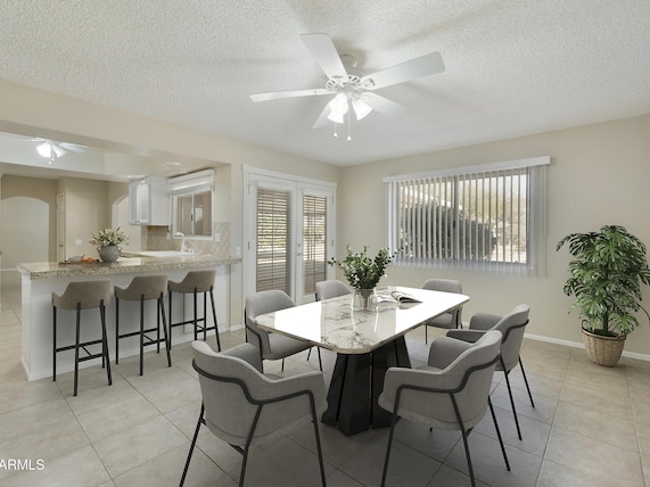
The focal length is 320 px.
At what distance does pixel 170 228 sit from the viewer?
5.75 metres

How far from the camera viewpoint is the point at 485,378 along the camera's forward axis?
62.8 inches

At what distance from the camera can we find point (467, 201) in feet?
14.5

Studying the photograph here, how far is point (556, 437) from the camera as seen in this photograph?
6.90ft

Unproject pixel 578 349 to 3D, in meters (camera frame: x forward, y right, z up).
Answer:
(3.65, 2.89, -1.21)

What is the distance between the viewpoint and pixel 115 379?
2.91m

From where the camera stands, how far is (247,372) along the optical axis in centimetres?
136

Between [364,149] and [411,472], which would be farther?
[364,149]

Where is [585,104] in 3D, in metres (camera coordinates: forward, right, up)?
(3.04, 2.47, 1.32)

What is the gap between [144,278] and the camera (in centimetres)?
314

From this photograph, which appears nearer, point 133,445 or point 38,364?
point 133,445

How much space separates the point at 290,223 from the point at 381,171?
1773 mm

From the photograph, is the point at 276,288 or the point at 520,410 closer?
the point at 520,410

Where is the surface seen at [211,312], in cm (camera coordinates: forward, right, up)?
(422, -149, -90)

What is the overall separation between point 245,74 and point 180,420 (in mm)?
2622

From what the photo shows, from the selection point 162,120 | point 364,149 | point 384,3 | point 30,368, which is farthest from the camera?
point 364,149

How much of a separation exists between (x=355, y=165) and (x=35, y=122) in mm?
4282

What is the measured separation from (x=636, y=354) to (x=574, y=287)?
0.98 metres

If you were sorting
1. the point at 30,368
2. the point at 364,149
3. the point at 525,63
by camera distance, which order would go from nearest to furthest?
the point at 525,63 → the point at 30,368 → the point at 364,149

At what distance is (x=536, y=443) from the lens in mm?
2046

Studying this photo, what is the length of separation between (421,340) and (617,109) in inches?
124

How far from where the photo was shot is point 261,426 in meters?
1.42

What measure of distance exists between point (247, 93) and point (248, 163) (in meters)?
1.65
